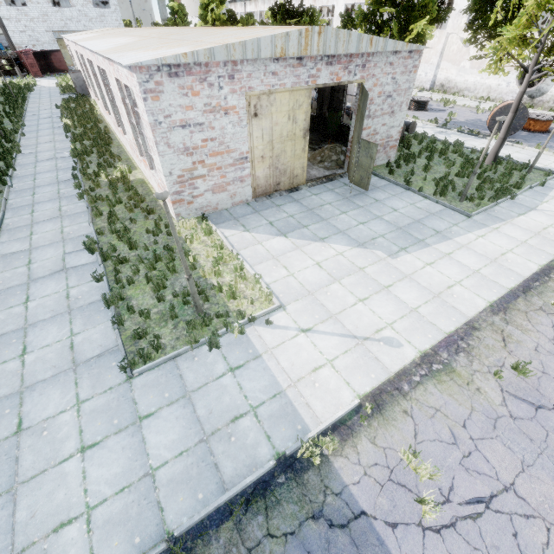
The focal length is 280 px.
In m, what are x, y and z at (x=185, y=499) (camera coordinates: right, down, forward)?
(-1.50, 3.66, 4.55)

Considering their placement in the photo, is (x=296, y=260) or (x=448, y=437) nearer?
(x=448, y=437)

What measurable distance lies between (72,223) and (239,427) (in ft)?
34.6

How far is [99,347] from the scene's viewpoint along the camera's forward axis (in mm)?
6664

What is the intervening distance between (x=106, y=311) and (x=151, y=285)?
4.44ft

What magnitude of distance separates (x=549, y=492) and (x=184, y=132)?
40.5 feet

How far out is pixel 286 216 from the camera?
11.3 m

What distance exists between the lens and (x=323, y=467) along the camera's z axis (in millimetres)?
4871

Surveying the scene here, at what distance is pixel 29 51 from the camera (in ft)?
138

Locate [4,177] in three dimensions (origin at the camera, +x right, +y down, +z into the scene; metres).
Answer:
(-14.12, -5.14, 14.37)

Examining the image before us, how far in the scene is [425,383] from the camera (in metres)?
6.02

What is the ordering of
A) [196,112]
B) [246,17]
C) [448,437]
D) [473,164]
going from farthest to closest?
[246,17]
[473,164]
[196,112]
[448,437]

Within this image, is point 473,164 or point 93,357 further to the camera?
point 473,164

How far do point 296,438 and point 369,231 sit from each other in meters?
7.74

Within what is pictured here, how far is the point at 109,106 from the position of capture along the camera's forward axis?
17266 millimetres

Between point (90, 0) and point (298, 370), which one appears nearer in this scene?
point (298, 370)

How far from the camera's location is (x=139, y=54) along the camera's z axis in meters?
8.92

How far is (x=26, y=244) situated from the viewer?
991 centimetres

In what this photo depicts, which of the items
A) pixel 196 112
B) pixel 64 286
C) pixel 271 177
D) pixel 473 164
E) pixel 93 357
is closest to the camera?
pixel 93 357

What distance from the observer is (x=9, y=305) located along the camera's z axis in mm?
7766

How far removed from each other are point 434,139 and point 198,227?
16572 mm

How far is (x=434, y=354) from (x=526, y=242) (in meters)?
6.88

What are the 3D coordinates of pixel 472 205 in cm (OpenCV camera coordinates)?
(842, -308, 1195)
